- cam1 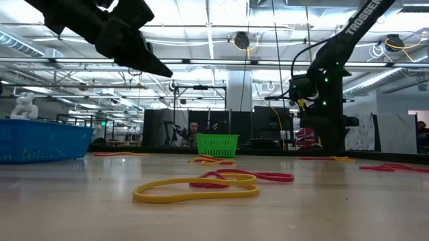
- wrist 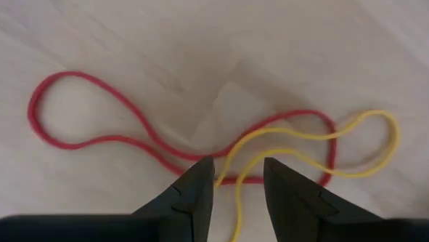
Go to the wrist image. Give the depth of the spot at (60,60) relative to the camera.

0.105 m

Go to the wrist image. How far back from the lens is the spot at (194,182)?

0.076 m

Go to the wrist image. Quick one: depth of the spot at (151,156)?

0.118 m

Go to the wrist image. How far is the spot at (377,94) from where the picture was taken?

0.116 m

